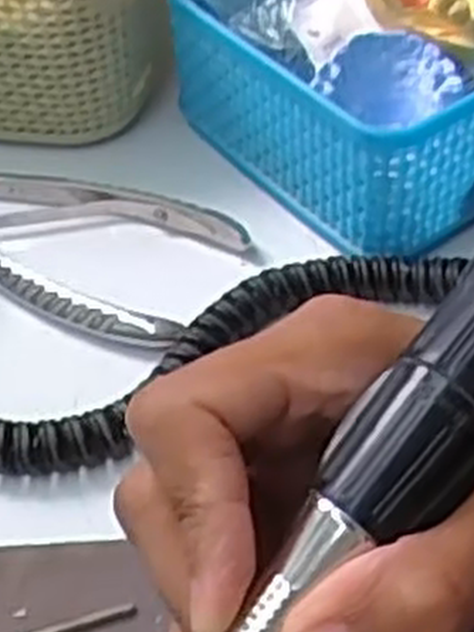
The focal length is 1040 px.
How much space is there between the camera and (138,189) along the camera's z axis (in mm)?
383

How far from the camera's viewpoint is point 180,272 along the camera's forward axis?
375mm

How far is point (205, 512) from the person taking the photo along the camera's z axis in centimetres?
20.3

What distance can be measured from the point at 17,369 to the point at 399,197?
14.0 centimetres

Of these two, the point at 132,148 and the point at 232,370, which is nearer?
the point at 232,370

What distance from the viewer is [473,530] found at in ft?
0.662

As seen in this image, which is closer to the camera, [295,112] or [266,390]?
[266,390]

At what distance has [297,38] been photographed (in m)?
0.394

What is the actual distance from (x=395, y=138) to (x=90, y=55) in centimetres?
12.5

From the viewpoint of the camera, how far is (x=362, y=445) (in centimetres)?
20.7

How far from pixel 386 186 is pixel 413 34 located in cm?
7.0

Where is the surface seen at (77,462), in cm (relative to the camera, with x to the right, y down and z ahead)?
(-4.5, 4.1, 31.2)

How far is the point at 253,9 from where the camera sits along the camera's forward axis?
384 millimetres

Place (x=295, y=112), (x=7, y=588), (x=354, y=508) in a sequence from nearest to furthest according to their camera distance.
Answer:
(x=354, y=508) < (x=7, y=588) < (x=295, y=112)

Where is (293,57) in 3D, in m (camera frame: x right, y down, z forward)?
(0.021, -0.100, 0.397)

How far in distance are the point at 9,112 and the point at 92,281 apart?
7.3cm

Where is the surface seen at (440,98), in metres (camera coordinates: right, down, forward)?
(0.073, -0.078, 0.365)

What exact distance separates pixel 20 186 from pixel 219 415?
0.210 metres

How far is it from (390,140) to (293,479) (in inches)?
4.79

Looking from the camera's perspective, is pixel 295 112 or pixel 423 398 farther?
pixel 295 112

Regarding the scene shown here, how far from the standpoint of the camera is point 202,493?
204mm

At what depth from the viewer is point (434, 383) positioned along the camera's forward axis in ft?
0.673

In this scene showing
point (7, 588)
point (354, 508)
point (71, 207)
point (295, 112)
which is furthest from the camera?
point (71, 207)
